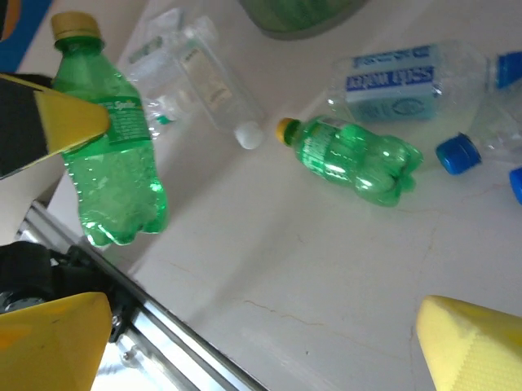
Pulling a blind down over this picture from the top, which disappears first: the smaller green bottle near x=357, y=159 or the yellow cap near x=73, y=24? The yellow cap.
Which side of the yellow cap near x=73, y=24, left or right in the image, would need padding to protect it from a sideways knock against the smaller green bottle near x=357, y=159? Right.
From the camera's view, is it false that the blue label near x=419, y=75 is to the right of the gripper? No.
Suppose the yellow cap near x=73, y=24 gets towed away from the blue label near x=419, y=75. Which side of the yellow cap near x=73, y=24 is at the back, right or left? Right.
